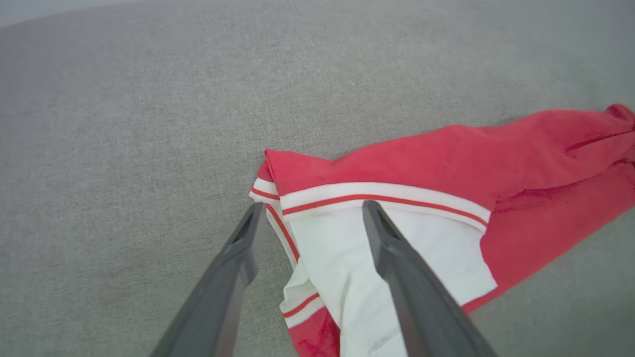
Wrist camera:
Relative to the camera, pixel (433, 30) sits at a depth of 297 millimeters.
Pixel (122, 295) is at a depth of 166 millimeters.
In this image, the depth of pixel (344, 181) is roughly 175 millimeters.
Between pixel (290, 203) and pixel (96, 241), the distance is 149 millimeters.
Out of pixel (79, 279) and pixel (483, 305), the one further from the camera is pixel (483, 305).
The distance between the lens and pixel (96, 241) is 176 millimeters.
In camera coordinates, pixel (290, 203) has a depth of 170 millimeters.
